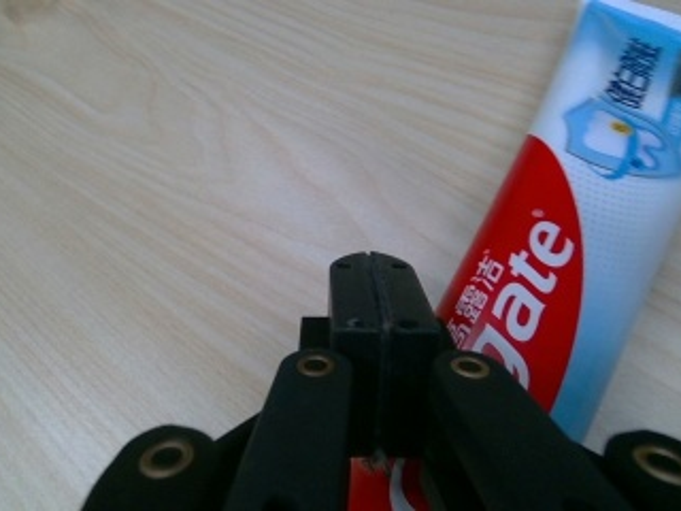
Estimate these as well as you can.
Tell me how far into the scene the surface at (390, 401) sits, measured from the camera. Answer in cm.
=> 7.8 cm.
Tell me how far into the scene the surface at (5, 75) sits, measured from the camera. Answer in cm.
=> 20.6 cm.
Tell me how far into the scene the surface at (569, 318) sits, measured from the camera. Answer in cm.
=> 11.3 cm.
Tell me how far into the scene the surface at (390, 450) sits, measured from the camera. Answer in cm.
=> 7.9 cm.
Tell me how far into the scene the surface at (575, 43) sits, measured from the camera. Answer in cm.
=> 15.1 cm.
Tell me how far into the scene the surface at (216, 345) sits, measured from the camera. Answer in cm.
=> 13.7 cm.
